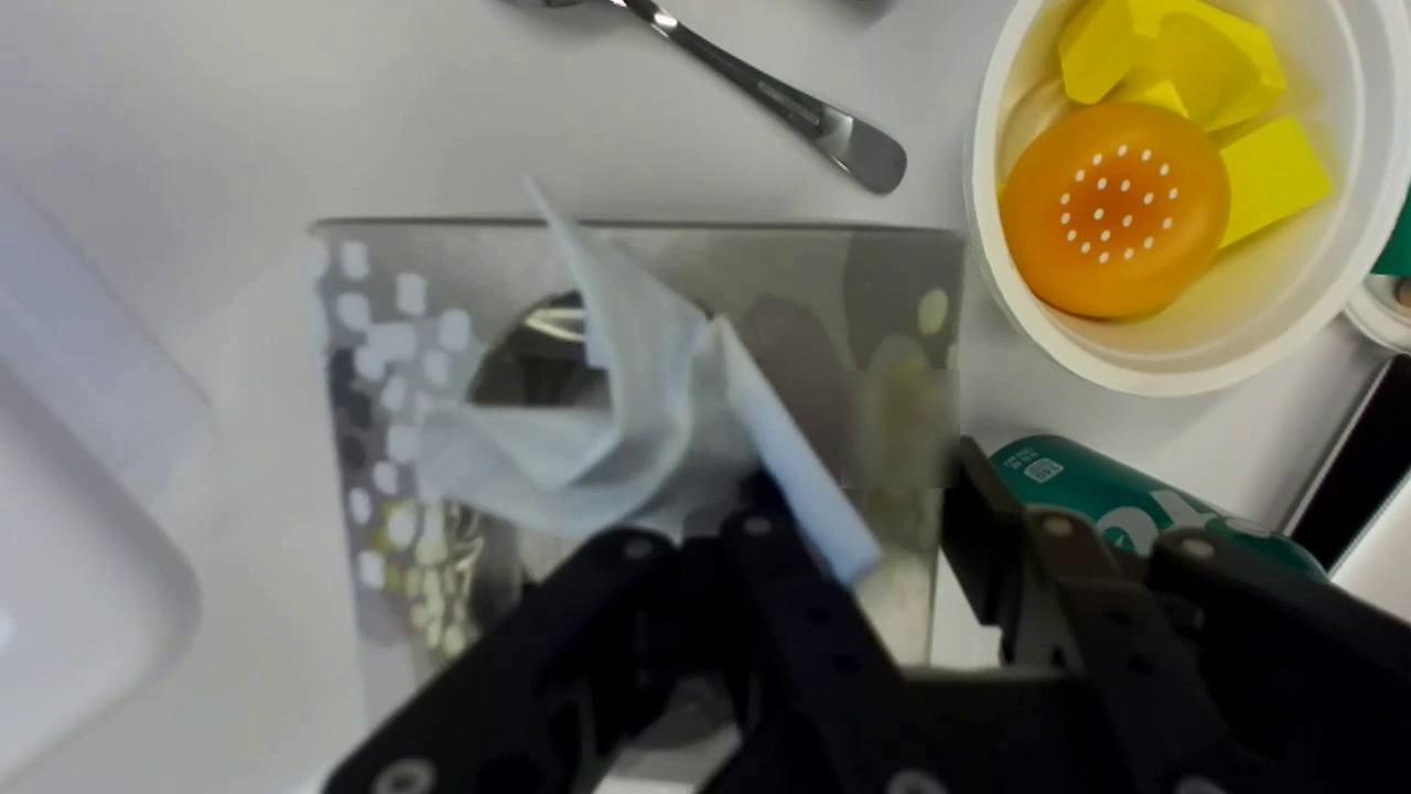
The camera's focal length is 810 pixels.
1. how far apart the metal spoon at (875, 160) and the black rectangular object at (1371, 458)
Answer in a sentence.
Taking depth into account, the metal spoon at (875, 160) and the black rectangular object at (1371, 458) are 24.5 centimeters apart.
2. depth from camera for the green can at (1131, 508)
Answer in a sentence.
The green can at (1131, 508) has a depth from the camera of 25.5 centimeters.
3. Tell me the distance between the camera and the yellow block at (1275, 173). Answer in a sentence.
The estimated depth of the yellow block at (1275, 173) from the camera is 26.8 centimeters.
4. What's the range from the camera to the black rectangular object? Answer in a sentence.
The black rectangular object sits 33.4 centimeters from the camera.
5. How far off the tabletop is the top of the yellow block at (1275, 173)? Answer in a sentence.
The top of the yellow block at (1275, 173) is 5.4 centimeters above the tabletop.
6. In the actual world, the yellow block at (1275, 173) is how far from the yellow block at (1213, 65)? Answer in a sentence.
As the crow flies, the yellow block at (1275, 173) to the yellow block at (1213, 65) is 4.1 centimeters.
